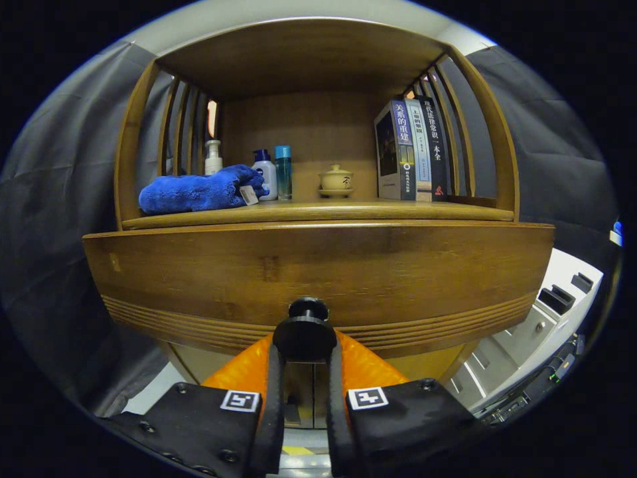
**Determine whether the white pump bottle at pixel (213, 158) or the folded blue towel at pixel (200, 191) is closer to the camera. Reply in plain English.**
Looking at the white pump bottle at pixel (213, 158) and the folded blue towel at pixel (200, 191), what sits nearer the lens is the folded blue towel.

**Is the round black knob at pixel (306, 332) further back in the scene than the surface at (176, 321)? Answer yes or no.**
no

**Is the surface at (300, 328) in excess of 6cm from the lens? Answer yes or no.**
yes

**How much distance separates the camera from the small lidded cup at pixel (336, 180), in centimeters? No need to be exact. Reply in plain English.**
The image puts the small lidded cup at pixel (336, 180) at a depth of 47cm.

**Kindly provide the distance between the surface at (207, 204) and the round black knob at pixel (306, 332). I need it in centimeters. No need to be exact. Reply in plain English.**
Going straight from the surface at (207, 204) to the round black knob at pixel (306, 332) covers 23cm.

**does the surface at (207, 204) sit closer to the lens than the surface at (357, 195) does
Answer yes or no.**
yes

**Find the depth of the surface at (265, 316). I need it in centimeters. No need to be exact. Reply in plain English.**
The surface at (265, 316) appears at a camera distance of 16cm.

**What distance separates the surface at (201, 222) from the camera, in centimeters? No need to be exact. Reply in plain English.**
The distance from the camera to the surface at (201, 222) is 22cm.

